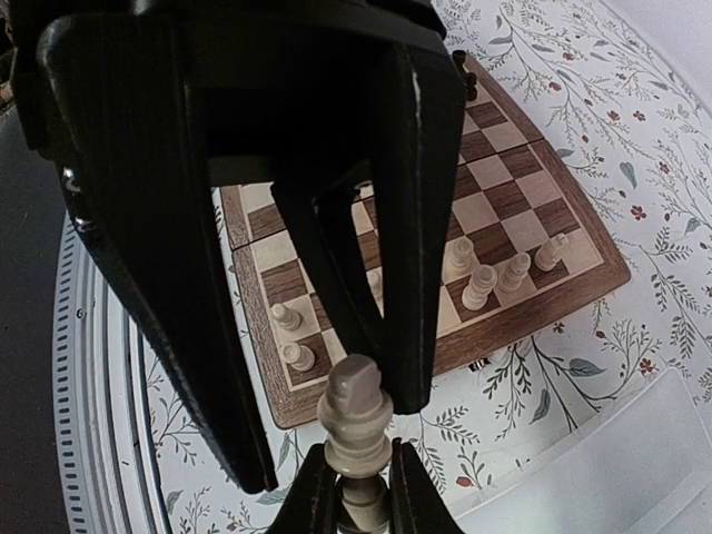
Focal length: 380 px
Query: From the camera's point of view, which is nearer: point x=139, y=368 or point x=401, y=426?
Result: point x=401, y=426
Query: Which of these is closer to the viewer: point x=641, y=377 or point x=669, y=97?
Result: point x=641, y=377
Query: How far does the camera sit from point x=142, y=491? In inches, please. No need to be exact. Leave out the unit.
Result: 10
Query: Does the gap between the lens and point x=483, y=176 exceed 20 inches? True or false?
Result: False
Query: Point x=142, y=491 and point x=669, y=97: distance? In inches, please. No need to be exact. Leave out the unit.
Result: 28
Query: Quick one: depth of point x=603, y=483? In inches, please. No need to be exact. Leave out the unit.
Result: 8
